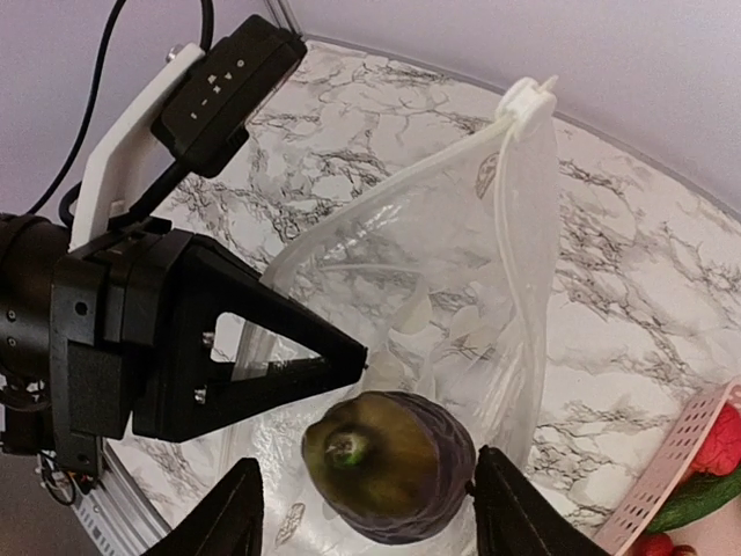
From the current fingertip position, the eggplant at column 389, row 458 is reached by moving 5 mm right, 13 mm up and 4 mm back.
